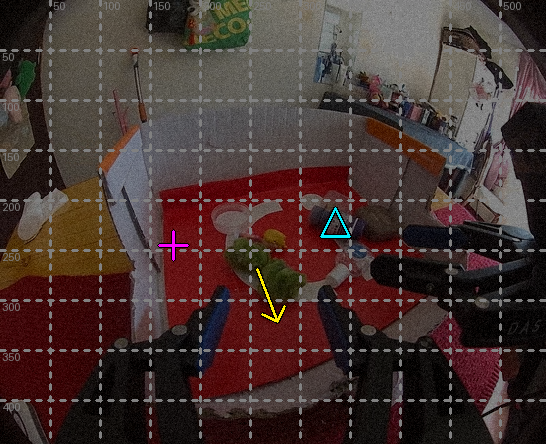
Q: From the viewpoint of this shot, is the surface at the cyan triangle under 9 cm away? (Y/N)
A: N
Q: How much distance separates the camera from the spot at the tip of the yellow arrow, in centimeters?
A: 14.6
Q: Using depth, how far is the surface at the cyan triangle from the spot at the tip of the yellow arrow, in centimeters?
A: 11.1
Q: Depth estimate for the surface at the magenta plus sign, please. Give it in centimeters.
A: 18.9
